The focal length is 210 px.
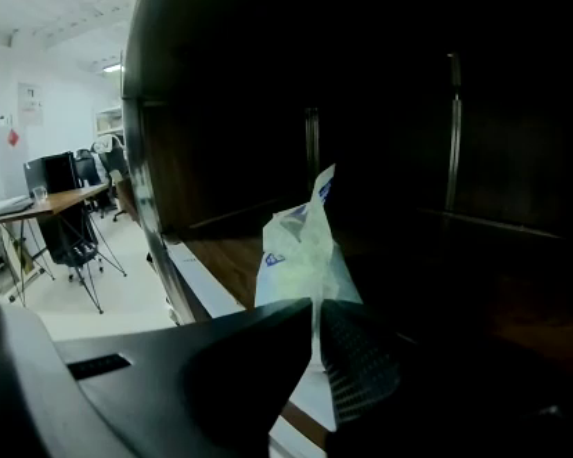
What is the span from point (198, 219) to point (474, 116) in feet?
1.70

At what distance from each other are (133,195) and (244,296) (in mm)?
269

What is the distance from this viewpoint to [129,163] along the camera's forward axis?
29.0cm

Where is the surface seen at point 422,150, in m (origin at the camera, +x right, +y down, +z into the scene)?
(0.249, -0.140, 0.311)

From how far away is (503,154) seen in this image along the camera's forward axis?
0.673 ft

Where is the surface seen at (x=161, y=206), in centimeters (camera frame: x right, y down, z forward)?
(-21.6, -3.2, 34.0)

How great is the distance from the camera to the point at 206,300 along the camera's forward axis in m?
0.22

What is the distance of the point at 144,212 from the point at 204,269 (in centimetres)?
17.0

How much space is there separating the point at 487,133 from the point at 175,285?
0.61 metres

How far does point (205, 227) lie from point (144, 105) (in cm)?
22.4

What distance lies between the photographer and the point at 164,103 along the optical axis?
0.29m

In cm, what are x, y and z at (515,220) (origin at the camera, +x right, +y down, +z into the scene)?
(37.4, 0.4, 22.2)

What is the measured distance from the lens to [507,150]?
0.20 meters

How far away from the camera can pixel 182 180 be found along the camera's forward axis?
0.35 meters

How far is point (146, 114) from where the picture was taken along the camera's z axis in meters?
0.27

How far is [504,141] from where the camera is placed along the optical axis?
19.7cm

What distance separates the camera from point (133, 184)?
0.31m

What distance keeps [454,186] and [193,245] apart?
447 millimetres
